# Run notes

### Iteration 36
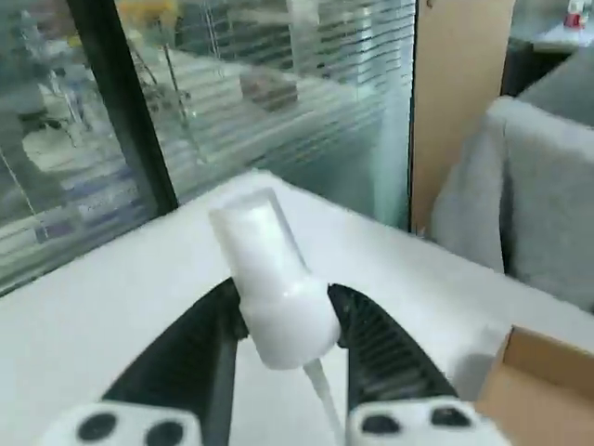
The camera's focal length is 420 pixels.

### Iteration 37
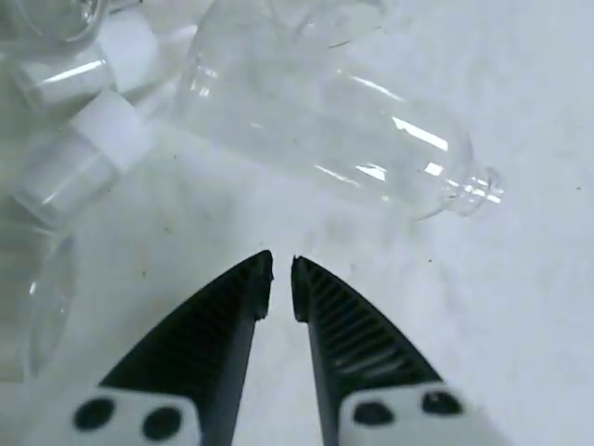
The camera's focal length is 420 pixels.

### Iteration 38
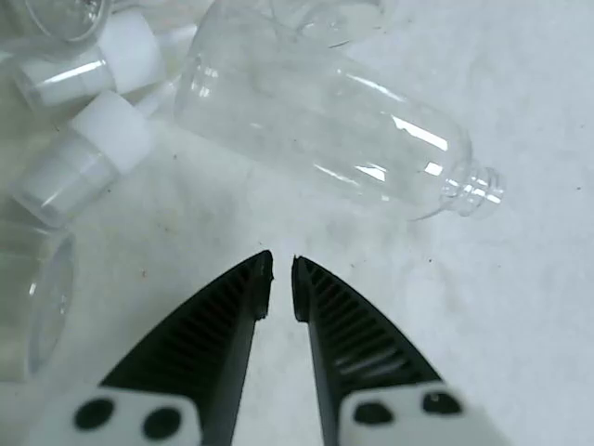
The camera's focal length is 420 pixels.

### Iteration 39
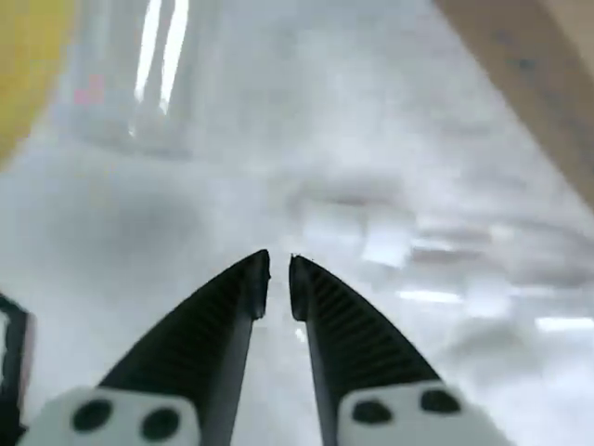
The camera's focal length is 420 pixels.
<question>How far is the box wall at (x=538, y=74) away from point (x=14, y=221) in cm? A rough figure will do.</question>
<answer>21</answer>
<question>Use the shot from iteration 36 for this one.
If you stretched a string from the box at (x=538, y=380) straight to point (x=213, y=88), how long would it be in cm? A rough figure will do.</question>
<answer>57</answer>
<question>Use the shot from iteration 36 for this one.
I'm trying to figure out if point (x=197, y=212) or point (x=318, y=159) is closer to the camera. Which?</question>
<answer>point (x=197, y=212)</answer>
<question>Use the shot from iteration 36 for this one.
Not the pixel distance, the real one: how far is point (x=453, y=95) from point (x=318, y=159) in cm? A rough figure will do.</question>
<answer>40</answer>
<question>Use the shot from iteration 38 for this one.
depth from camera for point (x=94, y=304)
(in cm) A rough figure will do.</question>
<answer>15</answer>
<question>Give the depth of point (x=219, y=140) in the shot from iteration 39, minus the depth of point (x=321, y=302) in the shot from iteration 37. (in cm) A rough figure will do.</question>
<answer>5</answer>
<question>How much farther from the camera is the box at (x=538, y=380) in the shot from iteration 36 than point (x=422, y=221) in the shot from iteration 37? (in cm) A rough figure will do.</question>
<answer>18</answer>
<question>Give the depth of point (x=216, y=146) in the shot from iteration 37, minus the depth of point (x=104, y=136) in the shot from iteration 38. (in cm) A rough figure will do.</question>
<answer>4</answer>
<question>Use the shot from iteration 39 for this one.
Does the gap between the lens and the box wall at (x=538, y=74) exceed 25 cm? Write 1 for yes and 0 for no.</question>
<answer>0</answer>
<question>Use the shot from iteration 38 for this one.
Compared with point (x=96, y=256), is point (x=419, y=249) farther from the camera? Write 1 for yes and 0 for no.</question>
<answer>1</answer>
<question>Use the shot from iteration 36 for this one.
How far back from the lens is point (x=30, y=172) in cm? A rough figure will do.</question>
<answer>53</answer>
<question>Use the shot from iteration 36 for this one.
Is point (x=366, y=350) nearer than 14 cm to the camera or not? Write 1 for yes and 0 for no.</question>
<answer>1</answer>
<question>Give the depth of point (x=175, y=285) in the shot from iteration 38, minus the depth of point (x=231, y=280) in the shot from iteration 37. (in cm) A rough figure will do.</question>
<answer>3</answer>
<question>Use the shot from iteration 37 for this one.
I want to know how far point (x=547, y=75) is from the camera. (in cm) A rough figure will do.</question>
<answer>21</answer>
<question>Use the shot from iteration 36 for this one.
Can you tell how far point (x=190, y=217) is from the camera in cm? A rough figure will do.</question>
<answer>63</answer>
